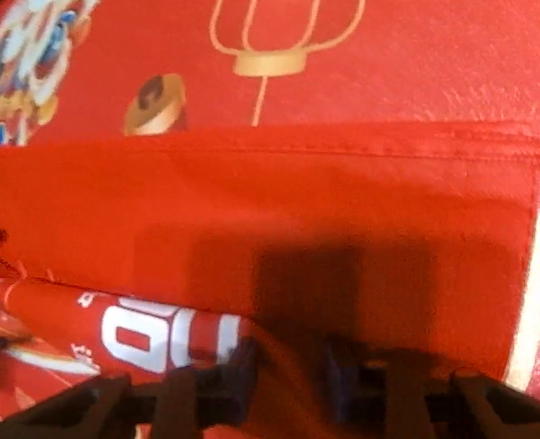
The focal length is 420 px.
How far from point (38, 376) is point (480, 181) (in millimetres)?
287

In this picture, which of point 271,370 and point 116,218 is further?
point 116,218

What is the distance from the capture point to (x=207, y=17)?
21.5 cm

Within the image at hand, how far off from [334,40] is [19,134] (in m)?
0.264

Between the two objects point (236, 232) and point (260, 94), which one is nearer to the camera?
point (236, 232)

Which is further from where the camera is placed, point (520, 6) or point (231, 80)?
point (231, 80)

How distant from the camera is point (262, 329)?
5.64 inches

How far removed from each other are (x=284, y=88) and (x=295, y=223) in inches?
3.00

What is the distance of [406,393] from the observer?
2.98 inches

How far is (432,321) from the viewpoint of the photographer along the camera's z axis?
0.396 feet

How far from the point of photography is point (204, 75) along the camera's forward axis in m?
0.209

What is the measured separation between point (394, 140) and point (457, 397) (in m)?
0.081

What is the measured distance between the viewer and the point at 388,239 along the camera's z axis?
0.417 ft

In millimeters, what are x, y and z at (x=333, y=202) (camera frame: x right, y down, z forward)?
(21, -5, 134)

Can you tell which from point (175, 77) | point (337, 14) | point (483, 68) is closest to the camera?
point (483, 68)

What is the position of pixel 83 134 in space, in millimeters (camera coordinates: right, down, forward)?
(-123, -57, 250)

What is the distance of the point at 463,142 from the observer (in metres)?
0.117

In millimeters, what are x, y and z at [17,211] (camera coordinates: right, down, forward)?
(-166, -8, 237)

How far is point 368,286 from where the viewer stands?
129 millimetres

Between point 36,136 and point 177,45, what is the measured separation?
0.143 metres

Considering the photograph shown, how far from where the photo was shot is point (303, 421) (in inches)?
5.24

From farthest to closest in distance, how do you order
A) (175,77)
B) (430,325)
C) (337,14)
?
(175,77) > (337,14) > (430,325)

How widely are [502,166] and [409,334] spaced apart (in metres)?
0.061
